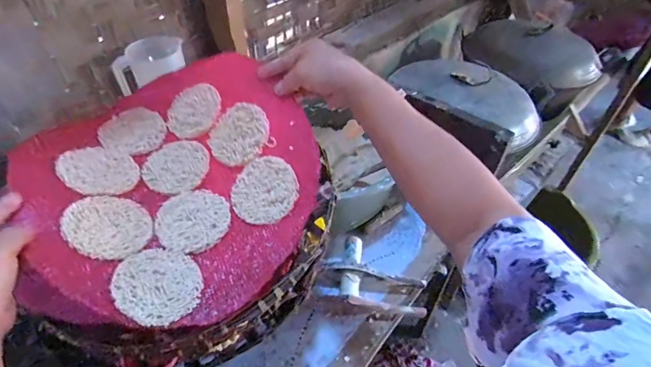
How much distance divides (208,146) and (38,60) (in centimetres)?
47.9

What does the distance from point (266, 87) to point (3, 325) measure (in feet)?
1.118

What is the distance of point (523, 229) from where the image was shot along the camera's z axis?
0.325 meters

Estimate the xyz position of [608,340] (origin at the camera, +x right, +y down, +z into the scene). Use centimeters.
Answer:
(16.7, 9.3, 22.9)

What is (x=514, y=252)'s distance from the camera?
31.0cm

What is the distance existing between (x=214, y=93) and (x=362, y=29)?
3.555 feet

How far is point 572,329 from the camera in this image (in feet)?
0.815

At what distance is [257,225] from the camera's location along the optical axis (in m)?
0.426

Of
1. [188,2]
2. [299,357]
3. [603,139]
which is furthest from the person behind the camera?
[603,139]

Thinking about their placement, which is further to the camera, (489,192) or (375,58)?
(375,58)

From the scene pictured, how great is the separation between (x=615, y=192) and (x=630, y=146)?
395 mm

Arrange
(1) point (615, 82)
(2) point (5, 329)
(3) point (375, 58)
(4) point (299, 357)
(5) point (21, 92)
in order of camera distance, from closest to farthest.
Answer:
(2) point (5, 329) < (4) point (299, 357) < (5) point (21, 92) < (3) point (375, 58) < (1) point (615, 82)

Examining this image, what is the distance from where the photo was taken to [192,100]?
1.734ft

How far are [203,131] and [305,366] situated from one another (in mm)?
419

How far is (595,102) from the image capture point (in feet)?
6.486

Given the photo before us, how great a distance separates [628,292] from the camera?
1.587 meters

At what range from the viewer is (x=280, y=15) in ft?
3.719

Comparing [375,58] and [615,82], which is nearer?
[375,58]

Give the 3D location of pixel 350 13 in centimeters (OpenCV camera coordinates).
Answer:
(9.0, -60.8, 141.4)

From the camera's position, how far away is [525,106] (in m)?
1.056

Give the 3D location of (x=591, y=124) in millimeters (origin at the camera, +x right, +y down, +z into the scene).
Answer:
(1434, -318, 2110)

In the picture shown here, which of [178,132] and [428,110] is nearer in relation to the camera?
[178,132]

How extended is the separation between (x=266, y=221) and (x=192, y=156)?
14.4cm
